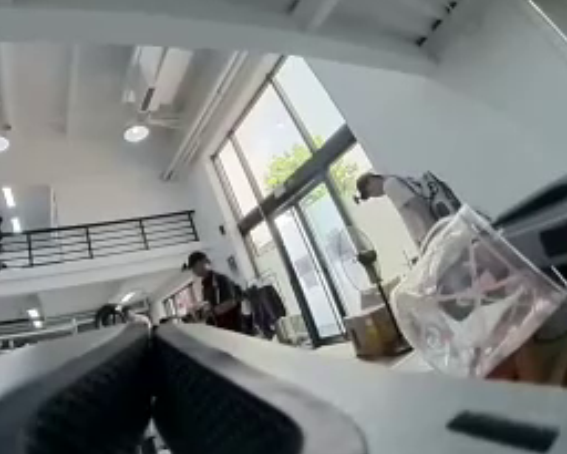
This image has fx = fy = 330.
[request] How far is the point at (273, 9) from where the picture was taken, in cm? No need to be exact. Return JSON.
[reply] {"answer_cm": 203}
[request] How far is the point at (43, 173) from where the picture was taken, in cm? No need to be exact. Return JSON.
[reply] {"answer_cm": 594}
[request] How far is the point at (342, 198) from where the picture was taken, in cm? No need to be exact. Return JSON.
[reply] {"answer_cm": 529}
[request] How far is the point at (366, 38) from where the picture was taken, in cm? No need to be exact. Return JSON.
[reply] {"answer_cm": 264}
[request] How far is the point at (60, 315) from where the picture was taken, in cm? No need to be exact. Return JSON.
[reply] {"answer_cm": 660}
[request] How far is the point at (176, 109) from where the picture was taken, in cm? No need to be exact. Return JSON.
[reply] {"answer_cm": 688}
